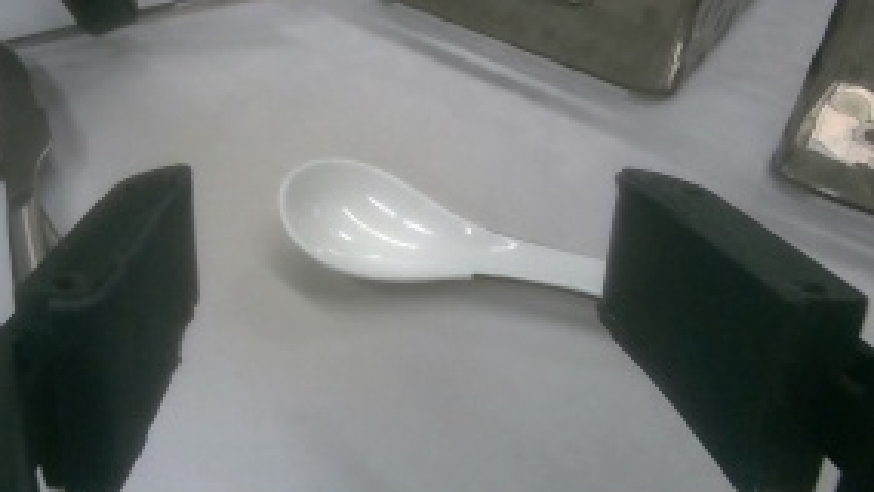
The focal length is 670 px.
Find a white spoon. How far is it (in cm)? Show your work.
Pixel: (398, 229)
Opposite edges: (282, 194), (582, 294)
Span in the image = √((582 - 282)² + (294 - 194)²) = 316 px
True span ≈ 9.7 cm
Distance from the camera = focal length · true span / span in the image = 670 · 9.7 / 316 = 20.6 cm
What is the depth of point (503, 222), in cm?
22.7
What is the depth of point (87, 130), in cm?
29.4
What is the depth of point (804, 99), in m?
0.200
